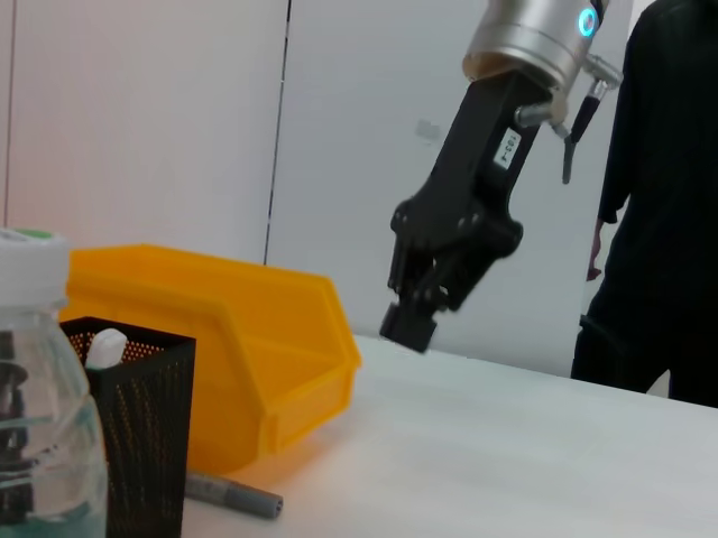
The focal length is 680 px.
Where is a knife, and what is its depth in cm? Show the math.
Position in the image: (230, 494)
Edge pixels: (229, 509), (237, 482)
Size in the image = sqrt((237 - 229)**2 + (509 - 482)**2) = 28 px
Physical size ~ 1.6 cm
Depth = focal length * physical size / size in the image = 680 * 1.6 / 28 = 38.9 cm
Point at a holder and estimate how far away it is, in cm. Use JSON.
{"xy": [136, 416], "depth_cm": 31.4}
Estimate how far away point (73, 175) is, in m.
0.581
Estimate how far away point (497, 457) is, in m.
0.524
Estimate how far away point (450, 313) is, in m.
0.840
